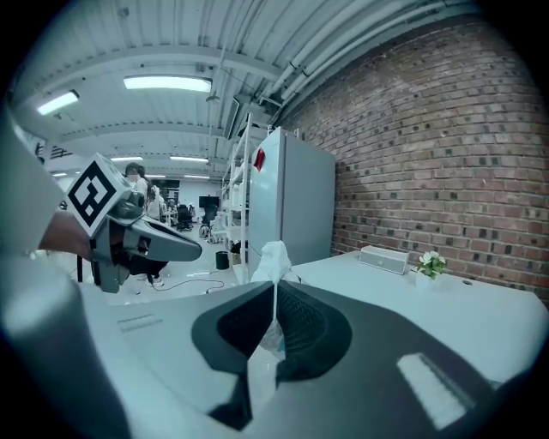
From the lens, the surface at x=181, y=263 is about 189.1 cm away.
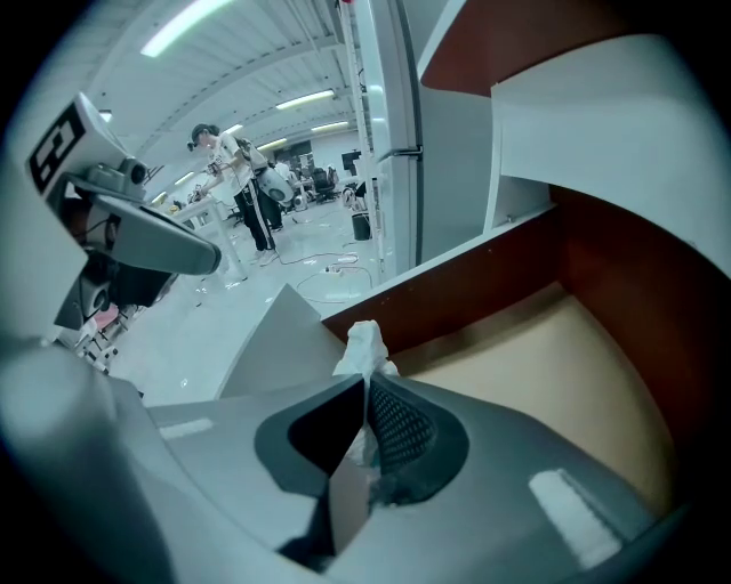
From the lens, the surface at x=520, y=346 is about 14.0 cm away.
